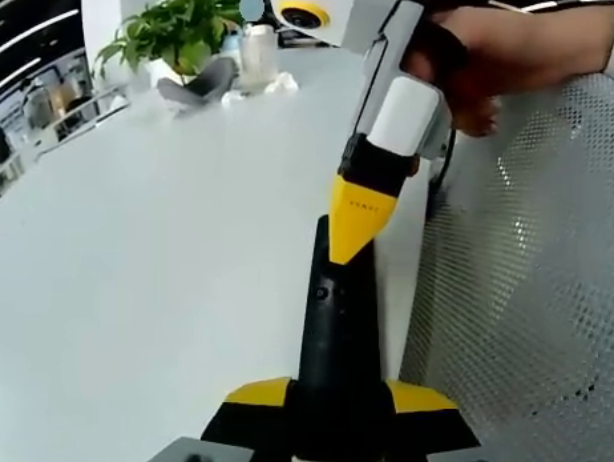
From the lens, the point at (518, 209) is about 13.3 centimetres away.
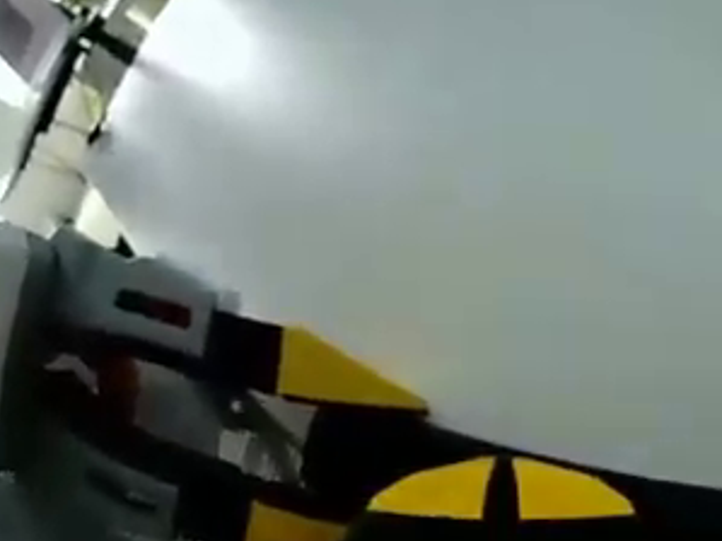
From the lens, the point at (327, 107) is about 25.6 centimetres away.
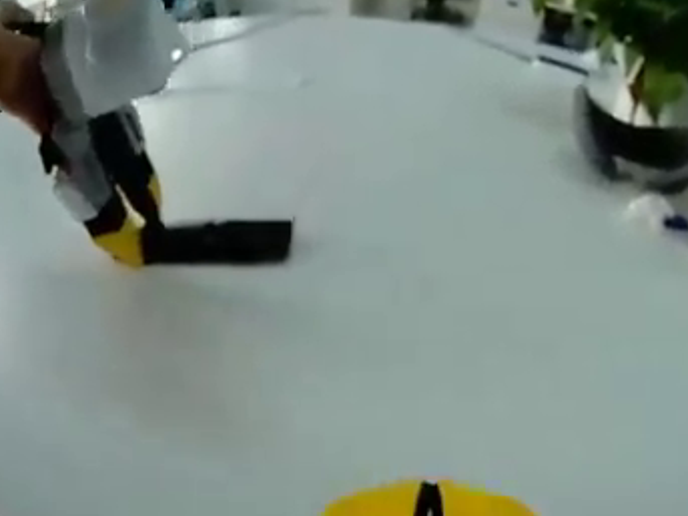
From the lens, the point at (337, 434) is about 20.3 centimetres away.
